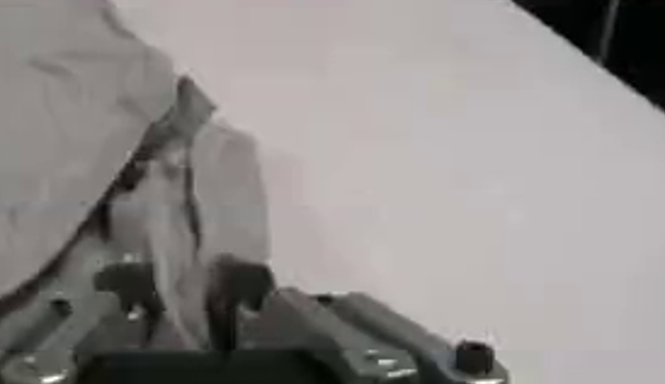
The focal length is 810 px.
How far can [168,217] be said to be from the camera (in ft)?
1.031

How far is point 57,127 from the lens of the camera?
37.5cm

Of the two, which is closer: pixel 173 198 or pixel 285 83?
pixel 173 198

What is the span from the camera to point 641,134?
0.510 m

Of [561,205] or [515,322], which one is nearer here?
[515,322]

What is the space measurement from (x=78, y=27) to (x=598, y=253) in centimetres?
31.2

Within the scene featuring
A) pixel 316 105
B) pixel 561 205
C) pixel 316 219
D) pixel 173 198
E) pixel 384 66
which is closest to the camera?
pixel 173 198

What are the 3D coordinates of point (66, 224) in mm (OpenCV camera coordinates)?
(-102, 13, 301)

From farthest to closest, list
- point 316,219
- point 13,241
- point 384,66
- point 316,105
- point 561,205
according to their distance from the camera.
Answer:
point 384,66 > point 316,105 > point 561,205 > point 316,219 > point 13,241

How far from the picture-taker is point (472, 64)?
573mm

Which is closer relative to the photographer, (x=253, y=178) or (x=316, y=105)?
(x=253, y=178)

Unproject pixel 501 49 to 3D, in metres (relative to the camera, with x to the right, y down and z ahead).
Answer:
(0.119, -0.104, 0.614)

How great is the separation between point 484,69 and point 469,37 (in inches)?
2.49

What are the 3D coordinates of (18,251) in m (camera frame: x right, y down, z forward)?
(-0.116, 0.023, 0.286)

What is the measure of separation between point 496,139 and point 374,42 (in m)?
0.147

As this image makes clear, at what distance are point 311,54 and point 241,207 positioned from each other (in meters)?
0.238

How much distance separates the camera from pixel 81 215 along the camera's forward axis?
30.5cm

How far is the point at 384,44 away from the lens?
0.582 m

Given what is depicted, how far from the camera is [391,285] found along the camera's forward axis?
1.099 ft

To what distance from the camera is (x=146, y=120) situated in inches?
14.96

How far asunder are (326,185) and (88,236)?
12.9 centimetres

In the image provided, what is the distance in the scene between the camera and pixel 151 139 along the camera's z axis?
368 mm
